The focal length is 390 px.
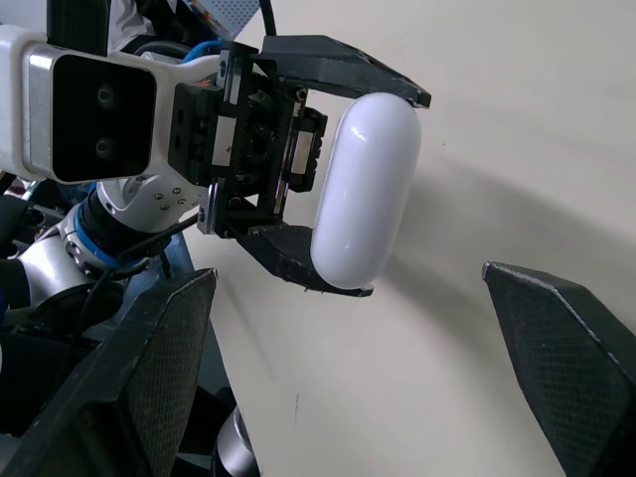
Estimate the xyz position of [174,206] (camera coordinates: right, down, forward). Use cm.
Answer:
(-10.2, -2.4, 27.3)

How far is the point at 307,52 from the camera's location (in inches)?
5.00

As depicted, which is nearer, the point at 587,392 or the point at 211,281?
the point at 587,392

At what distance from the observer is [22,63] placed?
12.2 cm

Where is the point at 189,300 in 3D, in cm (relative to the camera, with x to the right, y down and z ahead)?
(-2.8, 1.3, 8.2)

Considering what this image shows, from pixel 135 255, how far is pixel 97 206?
0.150 ft

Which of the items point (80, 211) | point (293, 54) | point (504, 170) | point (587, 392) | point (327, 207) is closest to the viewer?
point (587, 392)

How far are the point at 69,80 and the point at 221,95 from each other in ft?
0.16

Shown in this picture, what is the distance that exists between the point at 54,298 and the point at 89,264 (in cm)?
4.2

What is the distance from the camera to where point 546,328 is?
0.07m

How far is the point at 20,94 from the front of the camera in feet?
0.41

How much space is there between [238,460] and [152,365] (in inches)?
11.74

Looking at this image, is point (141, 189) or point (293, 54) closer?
point (293, 54)

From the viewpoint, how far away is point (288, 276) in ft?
0.47

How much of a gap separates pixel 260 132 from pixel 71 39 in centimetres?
7.5

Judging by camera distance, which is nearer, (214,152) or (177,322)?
(177,322)

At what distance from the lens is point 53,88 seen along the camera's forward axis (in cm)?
12.0

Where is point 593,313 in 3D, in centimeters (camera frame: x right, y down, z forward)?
(4.8, 1.3, 6.7)

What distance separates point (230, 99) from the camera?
0.14 m

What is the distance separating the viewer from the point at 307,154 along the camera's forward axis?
178mm

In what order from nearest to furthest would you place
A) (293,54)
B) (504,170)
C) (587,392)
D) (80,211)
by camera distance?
(587,392) < (293,54) < (504,170) < (80,211)

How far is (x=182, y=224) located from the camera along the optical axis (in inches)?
10.83

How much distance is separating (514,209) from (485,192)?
2.1 centimetres
